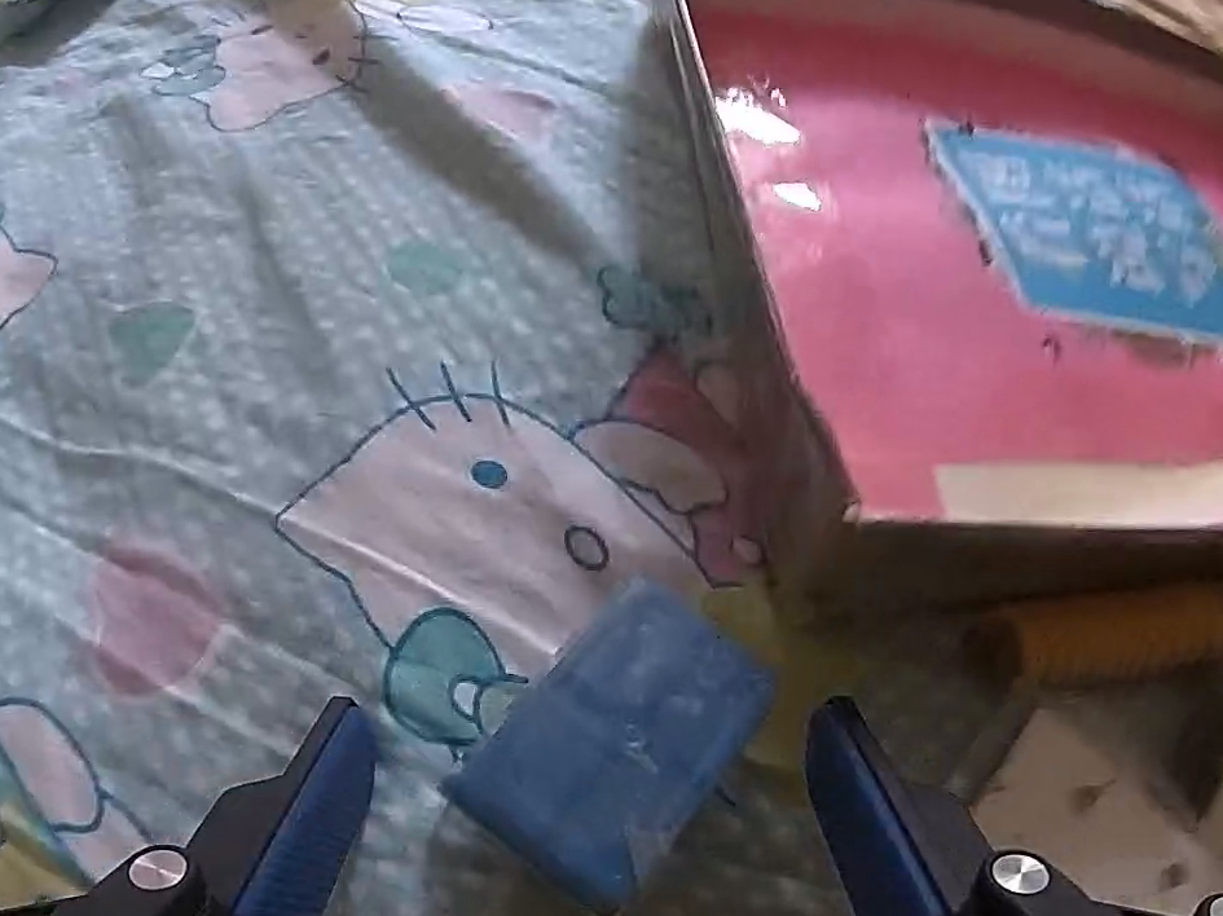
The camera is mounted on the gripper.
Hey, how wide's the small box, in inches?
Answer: About 1.1 inches.
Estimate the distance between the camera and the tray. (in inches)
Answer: About 5.1 inches from the camera.
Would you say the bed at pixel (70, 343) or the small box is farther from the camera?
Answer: The bed is further.
